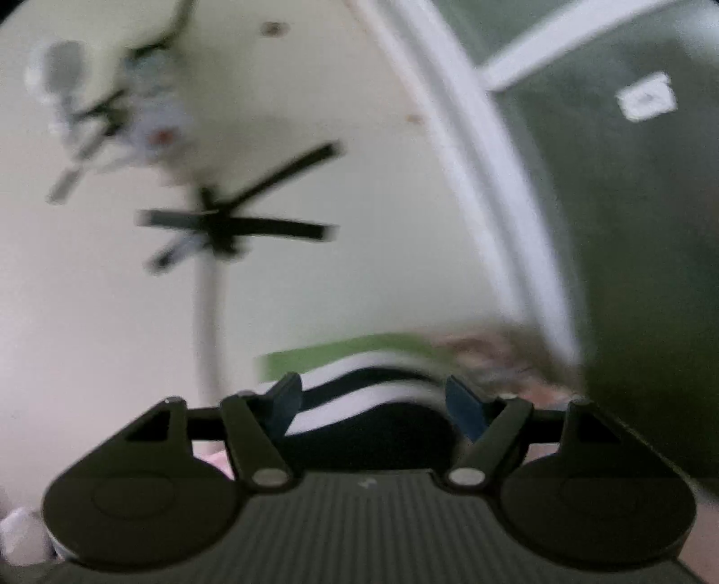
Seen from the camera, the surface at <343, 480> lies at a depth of 6 cm.
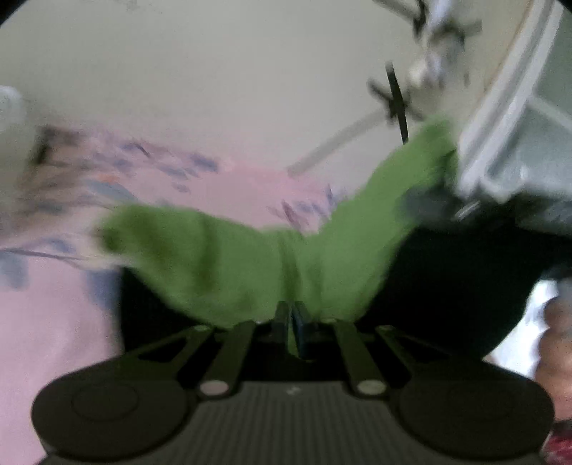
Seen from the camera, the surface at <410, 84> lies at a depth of 43 cm.
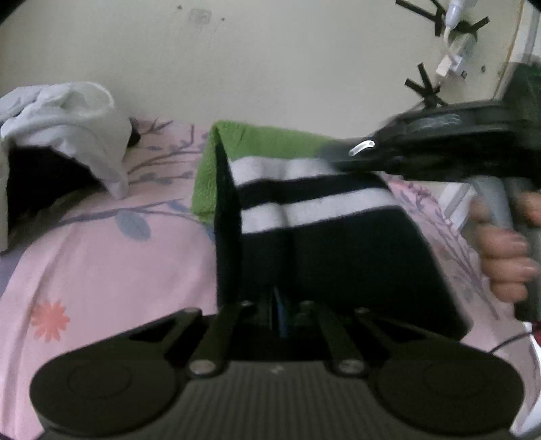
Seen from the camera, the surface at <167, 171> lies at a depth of 29 cm.
